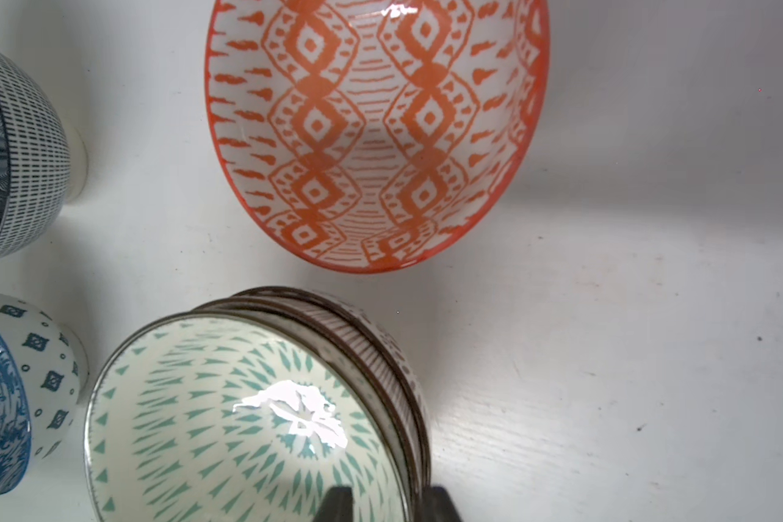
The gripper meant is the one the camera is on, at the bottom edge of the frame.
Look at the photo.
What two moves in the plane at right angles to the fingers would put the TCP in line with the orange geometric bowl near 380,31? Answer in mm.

right by 0 mm, up by 96 mm

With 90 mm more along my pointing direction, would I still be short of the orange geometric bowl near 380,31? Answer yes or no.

yes

